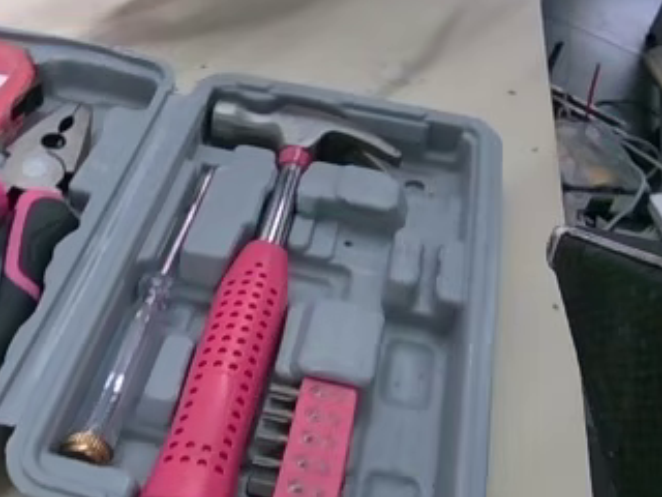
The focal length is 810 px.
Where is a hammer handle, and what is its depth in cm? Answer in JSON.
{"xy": [191, 485], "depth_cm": 19.8}
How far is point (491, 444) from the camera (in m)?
0.228
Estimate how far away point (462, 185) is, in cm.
30.4
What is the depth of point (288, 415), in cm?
22.4
